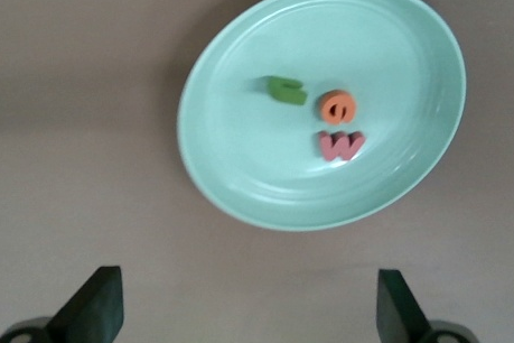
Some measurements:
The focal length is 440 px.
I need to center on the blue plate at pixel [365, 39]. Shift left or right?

right

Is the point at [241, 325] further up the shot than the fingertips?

no

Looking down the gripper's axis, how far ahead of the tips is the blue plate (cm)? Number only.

13.3

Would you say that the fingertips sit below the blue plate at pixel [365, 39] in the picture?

yes

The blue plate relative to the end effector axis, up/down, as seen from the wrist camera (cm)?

up 9.8

